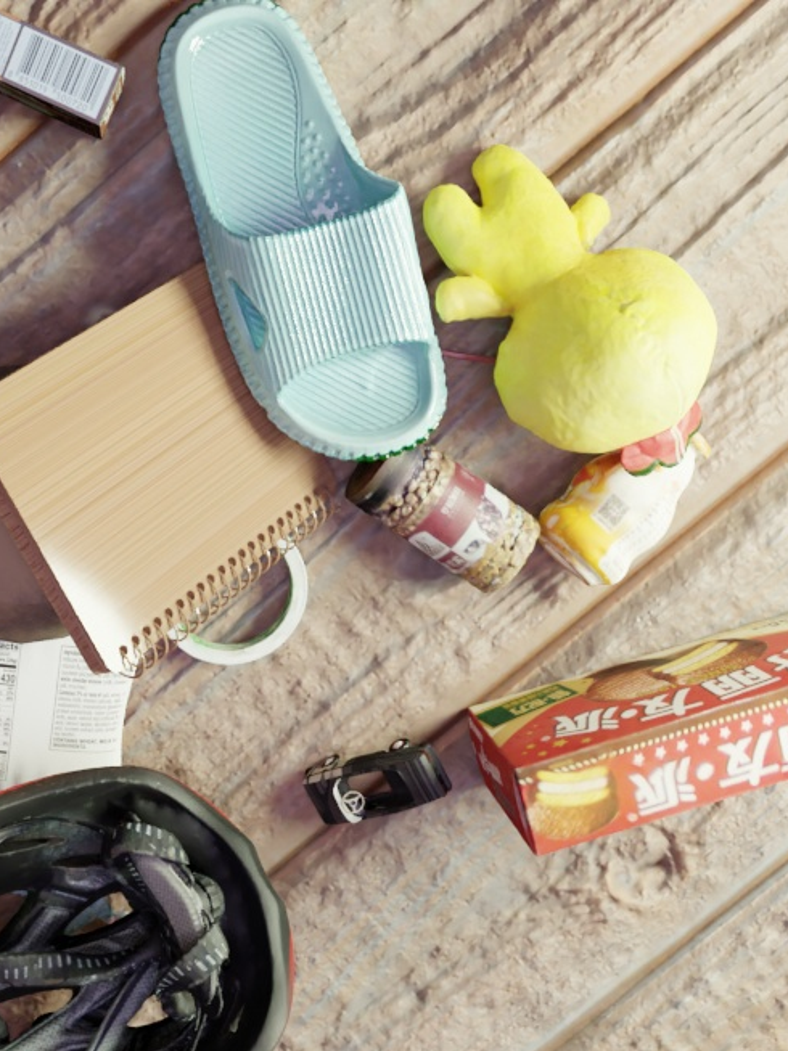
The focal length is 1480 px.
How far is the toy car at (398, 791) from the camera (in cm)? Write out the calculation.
Opposite edges: (309, 797), (443, 764)
Actual size ~ 8.5 cm
Size in the image = sqrt((443 - 309)**2 + (797 - 764)**2) = 138 px
Depth = focal length * actual size / size in the image = 1480 * 8.5 / 138 = 91.2 cm
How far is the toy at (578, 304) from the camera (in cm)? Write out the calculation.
Opposite edges: (426, 195), (689, 428)
Actual size ~ 20.0 cm
Size in the image = sqrt((689 - 426)**2 + (428 - 195)**2) = 351 px
Depth = focal length * actual size / size in the image = 1480 * 20.0 / 351 = 84.3 cm
